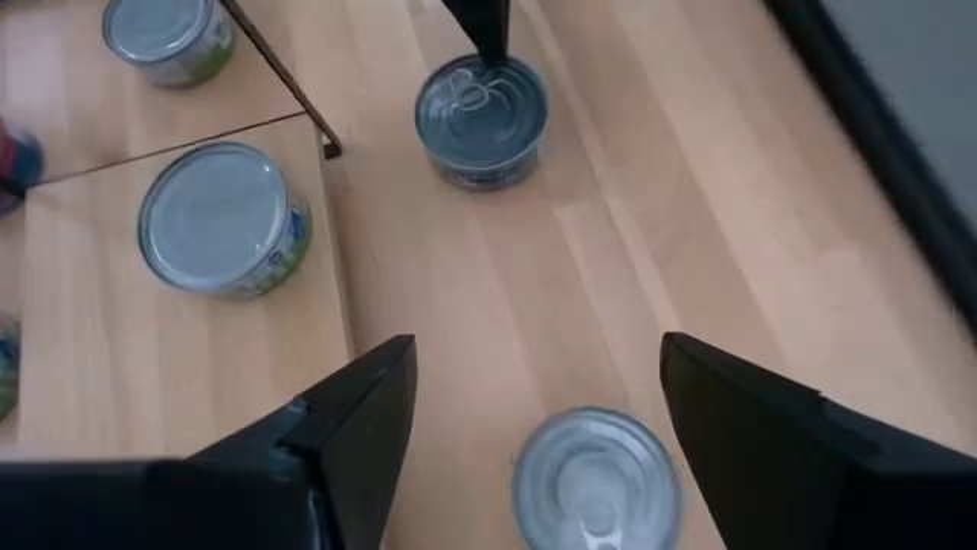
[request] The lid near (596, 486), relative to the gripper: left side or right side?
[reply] right
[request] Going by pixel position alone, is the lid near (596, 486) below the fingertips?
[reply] Yes.
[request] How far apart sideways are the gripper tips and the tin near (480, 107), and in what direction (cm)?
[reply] Maybe 1.3 cm to the left.
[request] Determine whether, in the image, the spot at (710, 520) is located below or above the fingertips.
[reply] The spot at (710, 520) appears below the fingertips in the image.
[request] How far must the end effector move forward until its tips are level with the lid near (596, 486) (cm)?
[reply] I'd say 10.7 cm.
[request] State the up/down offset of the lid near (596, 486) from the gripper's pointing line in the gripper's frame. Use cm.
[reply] Roughly 13.7 cm down.
